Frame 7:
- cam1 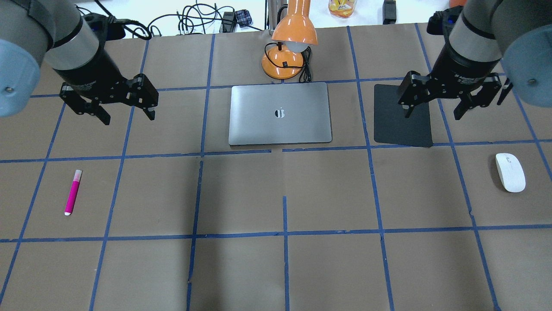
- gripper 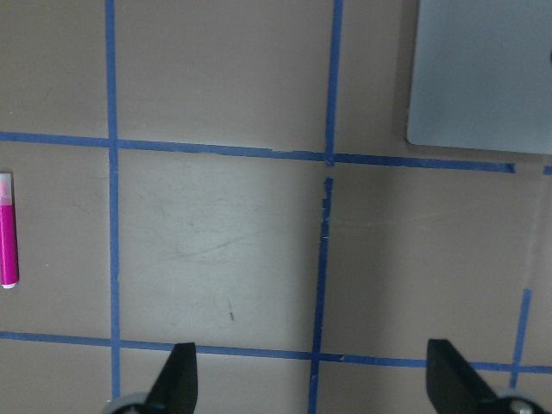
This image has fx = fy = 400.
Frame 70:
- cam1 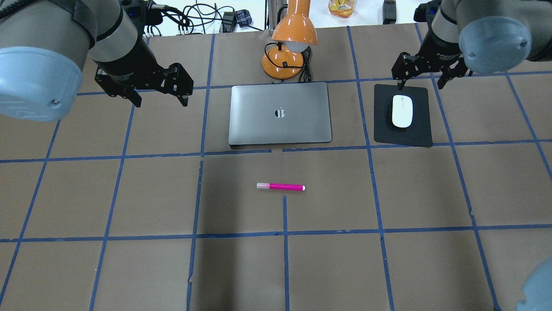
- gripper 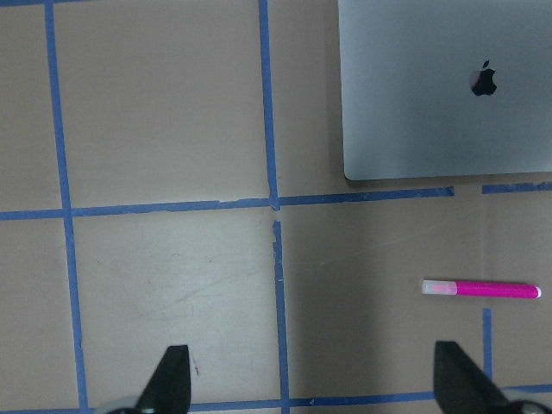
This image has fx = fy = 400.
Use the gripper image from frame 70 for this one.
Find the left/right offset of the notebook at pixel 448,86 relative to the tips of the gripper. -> Right by 6.9 inches
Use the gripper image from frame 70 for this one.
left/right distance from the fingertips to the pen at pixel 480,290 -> Right by 8.6 inches
